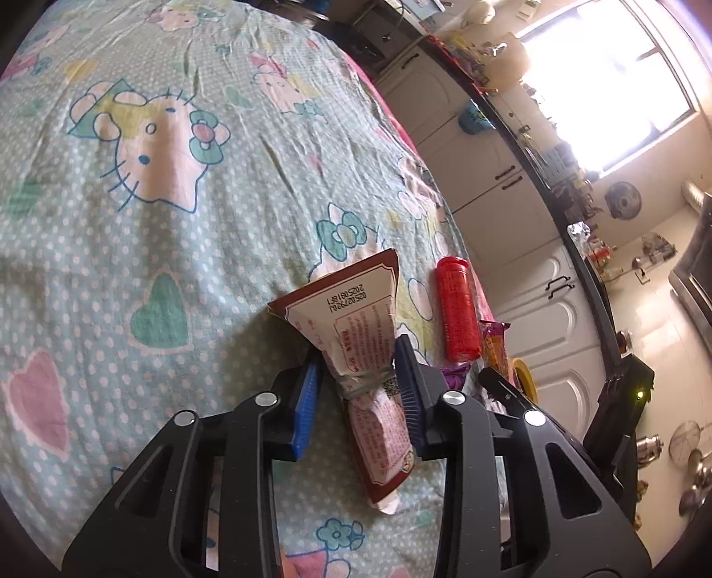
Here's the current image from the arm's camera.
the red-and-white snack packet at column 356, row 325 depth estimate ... 108mm
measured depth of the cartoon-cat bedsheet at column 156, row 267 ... 90mm
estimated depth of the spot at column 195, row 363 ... 89mm
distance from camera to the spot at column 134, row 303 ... 79mm
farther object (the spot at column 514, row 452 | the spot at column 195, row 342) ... the spot at column 195, row 342
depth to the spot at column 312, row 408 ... 87mm
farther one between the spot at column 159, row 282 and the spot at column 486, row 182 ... the spot at column 486, row 182
